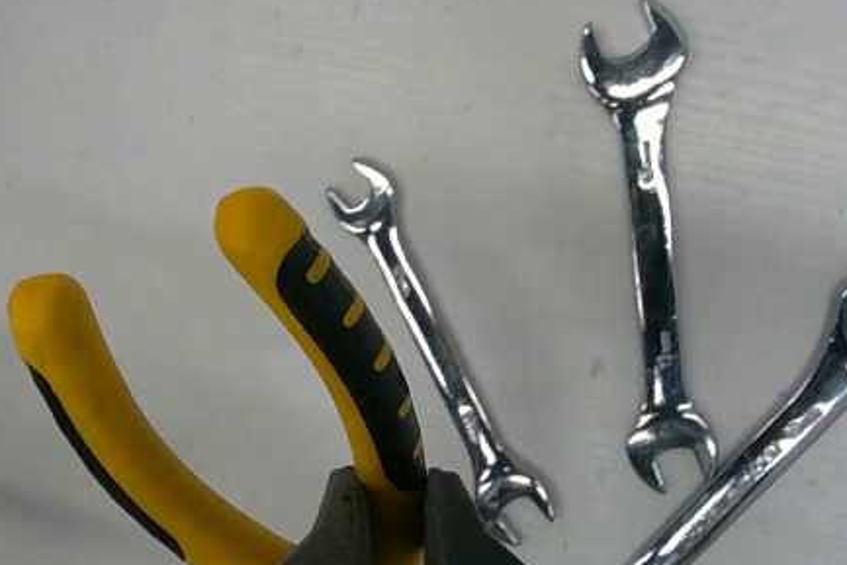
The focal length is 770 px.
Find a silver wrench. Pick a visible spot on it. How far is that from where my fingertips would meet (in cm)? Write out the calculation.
Where the fingertips would meet: pixel (396, 491), depth ≈ 14.9 cm
Silver wrench: pixel (634, 86), depth ≈ 24.1 cm
Forward = object depth - fingertip depth = 24.1 - 14.9 = 9.2 cm
Right of the fingertips ≈ 7.4 cm
Down from the fingertips ≈ -11.3 cm
Total distance = √(forward² + right² + down²) = √(9.2² + 7.4² + (-11.3)²) = 16.3 cm
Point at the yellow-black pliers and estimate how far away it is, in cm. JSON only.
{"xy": [268, 247], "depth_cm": 11.0}
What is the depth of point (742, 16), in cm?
22.9
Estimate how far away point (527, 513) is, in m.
0.282
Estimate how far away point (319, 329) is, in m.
0.116
